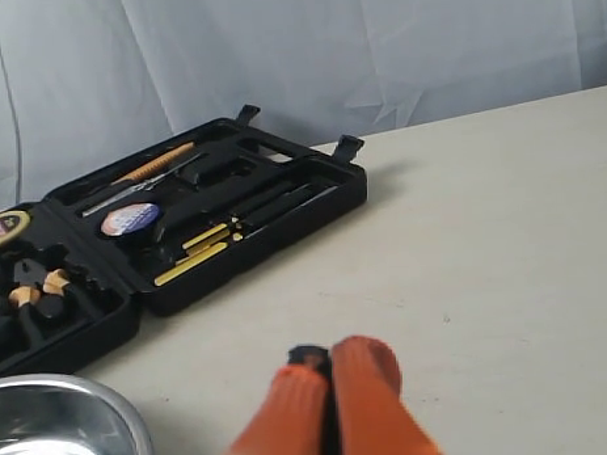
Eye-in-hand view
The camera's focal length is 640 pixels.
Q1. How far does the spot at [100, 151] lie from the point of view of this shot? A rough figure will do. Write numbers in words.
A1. seventy-six centimetres

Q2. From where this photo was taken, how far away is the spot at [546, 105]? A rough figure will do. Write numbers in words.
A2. sixty-five centimetres

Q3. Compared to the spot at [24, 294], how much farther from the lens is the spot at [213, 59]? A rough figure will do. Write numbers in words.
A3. twenty centimetres

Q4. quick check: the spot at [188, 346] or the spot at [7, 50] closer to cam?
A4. the spot at [188, 346]

